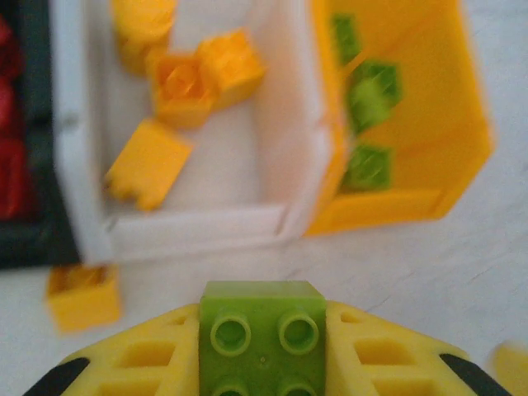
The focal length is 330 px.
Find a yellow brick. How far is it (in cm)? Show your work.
Pixel: (149, 164)
Opposite edges: (127, 199), (171, 132)
Size in pixels = √((171 - 127)² + (199 - 132)²) = 80 px
True size ≈ 4.4 cm
Depth = focal length × true size / size in pixels = 330 × 4.4 / 80 = 18.2 cm
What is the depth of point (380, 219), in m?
0.218
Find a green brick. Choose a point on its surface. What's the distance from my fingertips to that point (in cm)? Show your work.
Where the fingertips would meet: pixel (262, 321), depth ≈ 9.3 cm
Green brick: pixel (385, 73), depth ≈ 25.4 cm
Ahead = object depth - fingertip depth = 25.4 - 9.3 = 16.1 cm
Right of the fingertips ≈ 9.9 cm
Down from the fingertips ≈ -13.4 cm
Total distance = √(ahead² + right² + down²) = √(16.1² + 9.9² + (-13.4)²) = 23.2 cm
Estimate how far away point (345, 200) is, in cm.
19.6
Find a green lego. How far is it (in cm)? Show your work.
Pixel: (262, 329)
Opposite edges: (200, 338), (324, 338)
Size in pixels = 324 - 200 = 124 px
True size ≈ 2.7 cm
Depth = focal length × true size / size in pixels = 330 × 2.7 / 124 = 7.2 cm
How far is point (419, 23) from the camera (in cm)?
23.7
